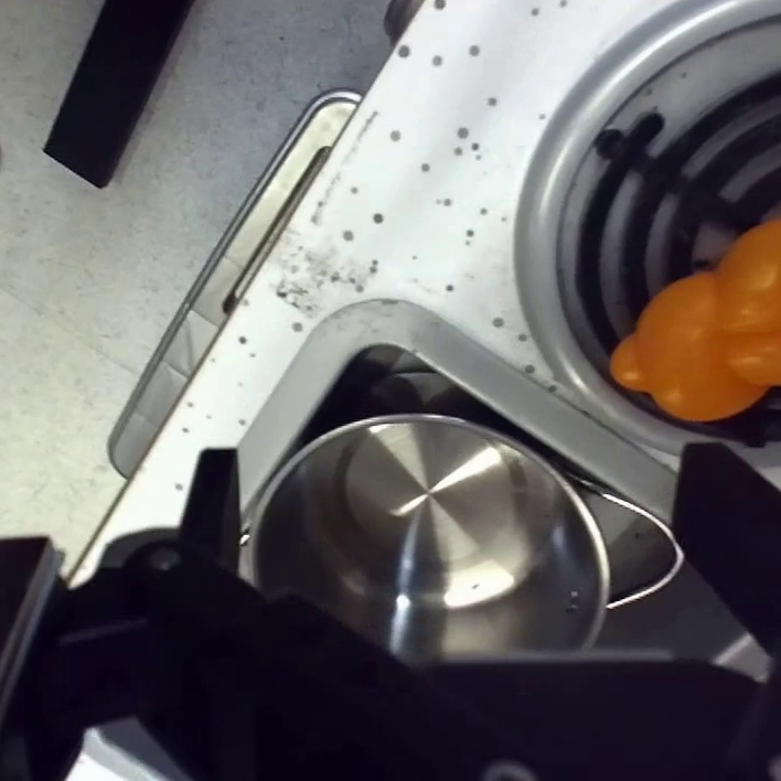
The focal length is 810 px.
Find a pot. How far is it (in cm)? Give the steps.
Pixel: (413, 527)
Edge pixels: (283, 465), (602, 619)
Size in the image = sqrt((602 - 283)^2 + (619 - 465)^2) = 354 px
True size: about 12.0 cm
Depth = focal length * true size / size in the image = 810 * 12.0 / 354 = 27.5 cm
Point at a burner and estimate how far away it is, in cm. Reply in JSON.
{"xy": [633, 235], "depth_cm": 21.9}
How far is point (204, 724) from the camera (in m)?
0.10
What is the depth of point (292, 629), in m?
0.09
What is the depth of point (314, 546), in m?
0.30
